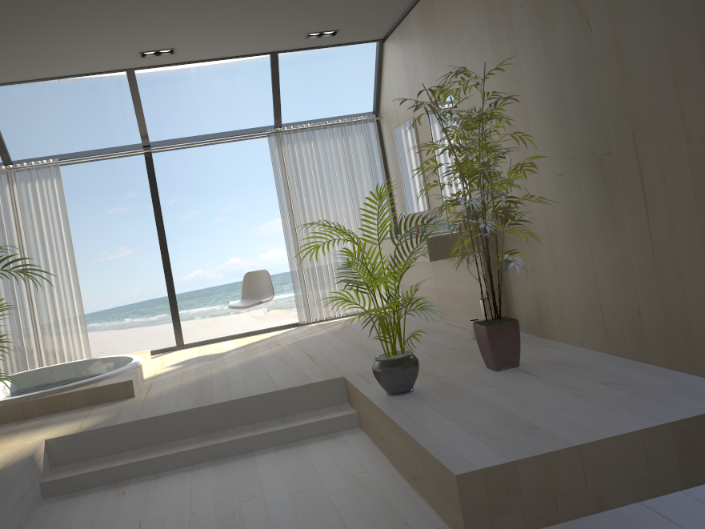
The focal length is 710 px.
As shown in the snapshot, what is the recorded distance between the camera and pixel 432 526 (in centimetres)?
282

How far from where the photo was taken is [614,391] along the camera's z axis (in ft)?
10.7

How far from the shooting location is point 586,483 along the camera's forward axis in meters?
2.68

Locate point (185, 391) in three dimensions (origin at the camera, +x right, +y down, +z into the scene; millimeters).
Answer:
(-1171, 888, 4999)

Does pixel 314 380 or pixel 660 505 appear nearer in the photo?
pixel 660 505

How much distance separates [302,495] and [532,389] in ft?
4.03

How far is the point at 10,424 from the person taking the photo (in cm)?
489

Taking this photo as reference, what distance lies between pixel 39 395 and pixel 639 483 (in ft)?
13.2

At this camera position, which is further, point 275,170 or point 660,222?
point 275,170

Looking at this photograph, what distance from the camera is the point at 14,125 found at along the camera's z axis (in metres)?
15.8

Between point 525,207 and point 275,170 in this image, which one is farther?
point 275,170

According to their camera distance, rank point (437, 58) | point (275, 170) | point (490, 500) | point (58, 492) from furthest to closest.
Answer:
1. point (275, 170)
2. point (437, 58)
3. point (58, 492)
4. point (490, 500)

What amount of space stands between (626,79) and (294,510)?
2530 mm

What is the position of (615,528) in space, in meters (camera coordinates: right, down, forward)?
(0.92, 0.93, 2.55)

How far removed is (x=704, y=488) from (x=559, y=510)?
58cm

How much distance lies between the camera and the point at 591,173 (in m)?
3.82

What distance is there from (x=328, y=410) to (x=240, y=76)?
564 inches

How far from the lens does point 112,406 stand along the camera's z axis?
4894mm

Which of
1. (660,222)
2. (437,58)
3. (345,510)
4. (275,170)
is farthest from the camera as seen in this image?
(275,170)

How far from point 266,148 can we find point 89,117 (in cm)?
425

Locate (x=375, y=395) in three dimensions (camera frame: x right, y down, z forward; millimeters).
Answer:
(127, 721, 3949)

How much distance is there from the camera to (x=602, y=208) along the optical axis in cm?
379

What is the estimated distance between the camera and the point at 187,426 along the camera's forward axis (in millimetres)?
4401
